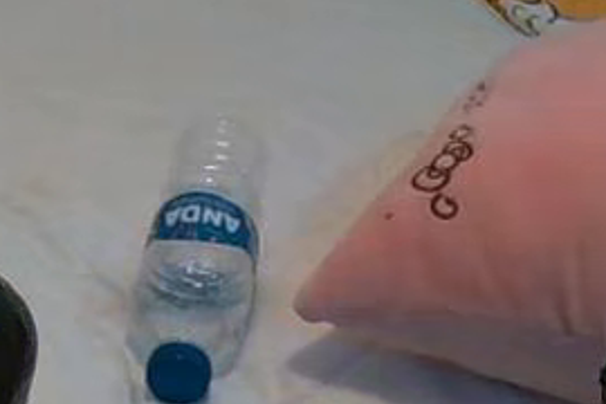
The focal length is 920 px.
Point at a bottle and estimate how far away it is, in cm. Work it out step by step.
Location: (194, 297)
Edge pixels: (147, 247), (254, 274)
Size in pixels = sqrt((254 - 147)^2 + (274 - 247)^2) = 110 px
Real size: about 5.5 cm
Depth = focal length * real size / size in pixels = 920 * 5.5 / 110 = 46.0 cm
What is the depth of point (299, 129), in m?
0.734
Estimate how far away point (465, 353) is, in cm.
39.4
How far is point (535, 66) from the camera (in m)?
0.470
